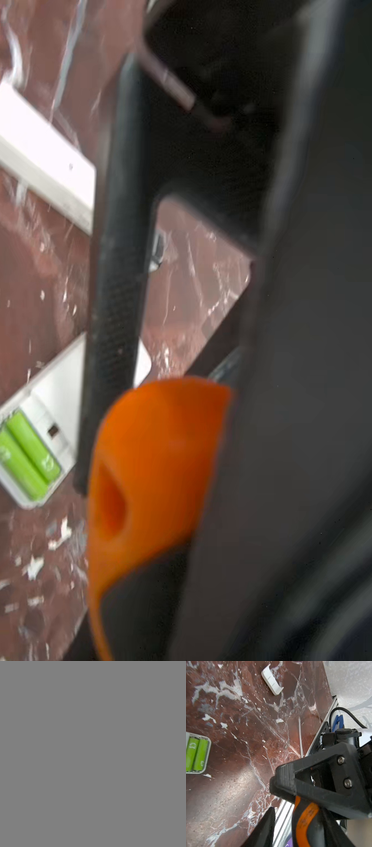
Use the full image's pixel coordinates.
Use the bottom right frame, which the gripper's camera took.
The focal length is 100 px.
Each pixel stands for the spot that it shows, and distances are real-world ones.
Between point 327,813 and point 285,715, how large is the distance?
26.9 centimetres

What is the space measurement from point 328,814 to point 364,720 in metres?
0.719

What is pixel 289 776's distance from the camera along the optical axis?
79 millimetres

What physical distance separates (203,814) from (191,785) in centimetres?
4.7

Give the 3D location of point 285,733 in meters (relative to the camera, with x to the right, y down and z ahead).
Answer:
(0.022, -0.055, 0.303)

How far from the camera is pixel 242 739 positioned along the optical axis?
0.745 feet

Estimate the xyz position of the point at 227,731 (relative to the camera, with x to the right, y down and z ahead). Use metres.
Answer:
(-0.089, -0.038, 0.211)

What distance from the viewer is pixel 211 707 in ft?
0.642

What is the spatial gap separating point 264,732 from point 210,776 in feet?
0.427

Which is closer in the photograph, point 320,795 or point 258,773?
point 320,795

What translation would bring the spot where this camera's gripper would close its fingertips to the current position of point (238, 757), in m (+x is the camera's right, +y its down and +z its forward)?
(-0.093, -0.044, 0.131)

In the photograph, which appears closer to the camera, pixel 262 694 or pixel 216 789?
pixel 216 789

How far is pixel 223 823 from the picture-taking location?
20.9cm

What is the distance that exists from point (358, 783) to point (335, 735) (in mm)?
339

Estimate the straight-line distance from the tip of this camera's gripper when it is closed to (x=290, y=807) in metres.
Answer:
0.244

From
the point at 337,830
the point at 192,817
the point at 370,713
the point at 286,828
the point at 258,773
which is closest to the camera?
the point at 337,830

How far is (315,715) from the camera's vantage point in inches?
16.13

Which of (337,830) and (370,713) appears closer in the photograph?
(337,830)

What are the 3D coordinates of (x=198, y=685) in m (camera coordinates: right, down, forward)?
(-0.119, -0.098, 0.185)

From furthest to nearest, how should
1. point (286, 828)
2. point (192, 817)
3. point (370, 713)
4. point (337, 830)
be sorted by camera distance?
point (370, 713)
point (286, 828)
point (192, 817)
point (337, 830)

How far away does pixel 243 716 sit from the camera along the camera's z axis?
0.227m

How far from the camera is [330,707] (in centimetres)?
50.7

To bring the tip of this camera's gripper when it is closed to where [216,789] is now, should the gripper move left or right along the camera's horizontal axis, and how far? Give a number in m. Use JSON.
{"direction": "left", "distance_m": 0.121}

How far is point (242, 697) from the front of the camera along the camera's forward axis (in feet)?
0.742

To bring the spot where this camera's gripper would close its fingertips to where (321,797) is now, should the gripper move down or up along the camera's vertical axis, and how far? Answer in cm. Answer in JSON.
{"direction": "up", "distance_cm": 2.0}

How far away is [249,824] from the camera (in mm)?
240

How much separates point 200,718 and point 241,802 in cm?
15.4
